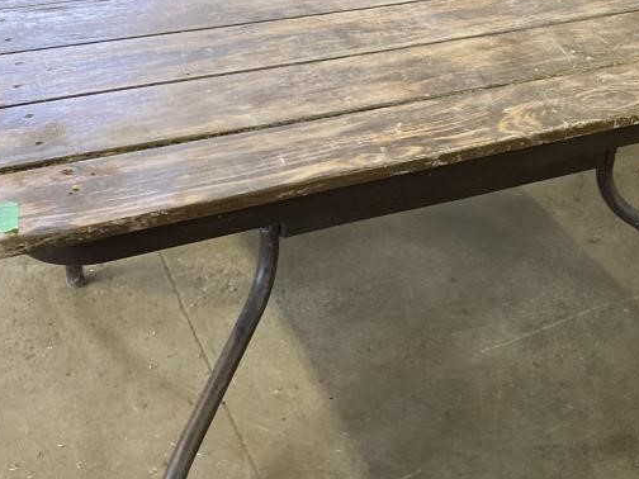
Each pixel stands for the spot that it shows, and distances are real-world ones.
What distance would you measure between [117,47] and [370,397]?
81 cm

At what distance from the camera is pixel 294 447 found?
1671 millimetres

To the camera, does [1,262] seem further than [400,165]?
Yes

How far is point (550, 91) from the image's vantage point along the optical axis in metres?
1.18

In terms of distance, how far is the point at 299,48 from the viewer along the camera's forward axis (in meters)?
1.26

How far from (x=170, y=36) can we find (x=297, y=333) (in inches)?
30.1

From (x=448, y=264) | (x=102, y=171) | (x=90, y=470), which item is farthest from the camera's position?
(x=448, y=264)

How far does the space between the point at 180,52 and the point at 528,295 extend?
100 cm

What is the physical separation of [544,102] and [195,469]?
2.83ft

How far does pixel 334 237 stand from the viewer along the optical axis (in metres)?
2.13

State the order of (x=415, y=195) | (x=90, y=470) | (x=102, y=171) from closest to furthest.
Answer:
(x=102, y=171) < (x=415, y=195) < (x=90, y=470)

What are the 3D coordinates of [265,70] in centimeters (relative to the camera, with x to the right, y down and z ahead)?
(-7, -21, 122)

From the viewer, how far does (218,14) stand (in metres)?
1.34

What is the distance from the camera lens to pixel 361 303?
1.96 metres

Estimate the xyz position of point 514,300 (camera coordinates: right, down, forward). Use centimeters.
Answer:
(39, 12, 196)

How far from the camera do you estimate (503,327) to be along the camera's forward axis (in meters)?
1.90

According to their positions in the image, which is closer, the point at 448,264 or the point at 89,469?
the point at 89,469

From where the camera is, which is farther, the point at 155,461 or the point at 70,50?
the point at 155,461

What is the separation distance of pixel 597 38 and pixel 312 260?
92 cm

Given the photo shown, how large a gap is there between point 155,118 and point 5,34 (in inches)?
11.3

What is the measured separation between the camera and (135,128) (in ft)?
3.61

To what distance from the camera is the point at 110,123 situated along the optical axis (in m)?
1.11

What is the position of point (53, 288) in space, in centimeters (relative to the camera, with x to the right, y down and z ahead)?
(-52, 9, 200)
